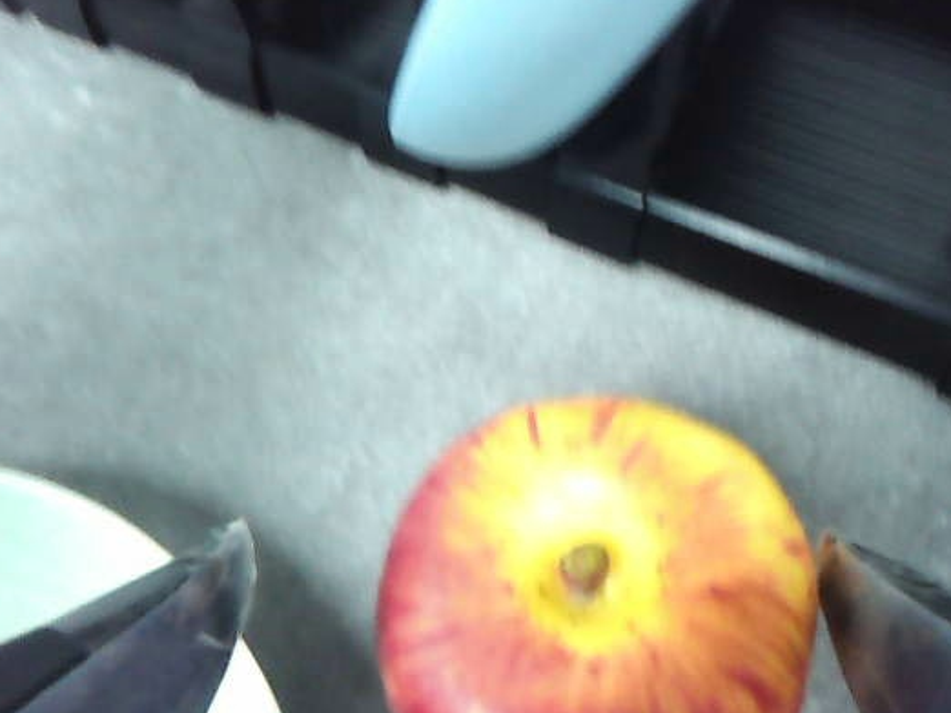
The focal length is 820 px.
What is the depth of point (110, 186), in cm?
22.4
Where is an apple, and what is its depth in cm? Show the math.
Location: (598, 606)
Edges: (380, 600), (814, 627)
Size in the image = √((814 - 380)² + (627 - 600)²) = 435 px
True size ≈ 6.2 cm
Distance = focal length · true size / size in the image = 820 · 6.2 / 435 = 11.7 cm
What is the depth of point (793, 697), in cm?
10.9
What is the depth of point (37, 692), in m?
0.082
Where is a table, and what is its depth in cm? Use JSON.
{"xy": [217, 325], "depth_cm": 20.5}
